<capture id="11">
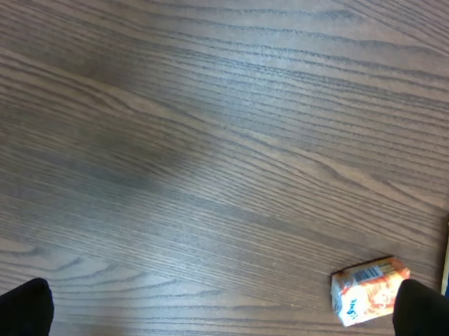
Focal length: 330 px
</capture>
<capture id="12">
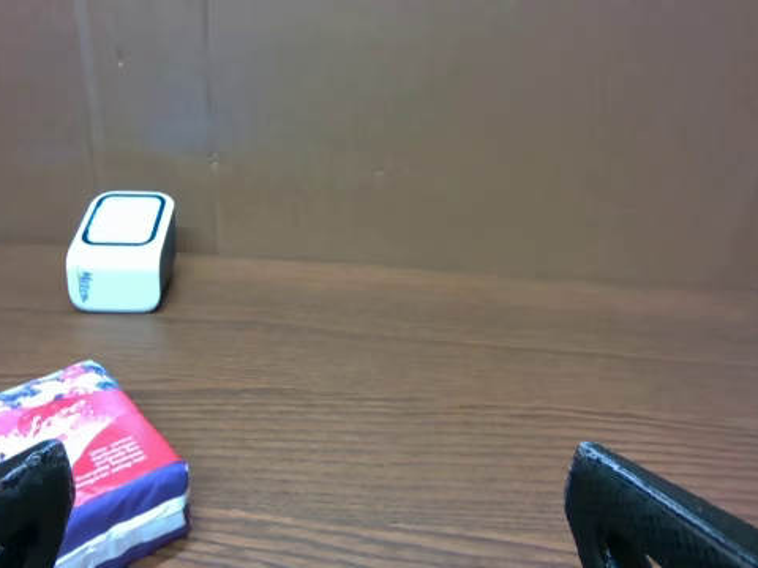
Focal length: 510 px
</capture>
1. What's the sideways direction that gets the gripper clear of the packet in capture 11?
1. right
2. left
2
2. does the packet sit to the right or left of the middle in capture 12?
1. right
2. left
2
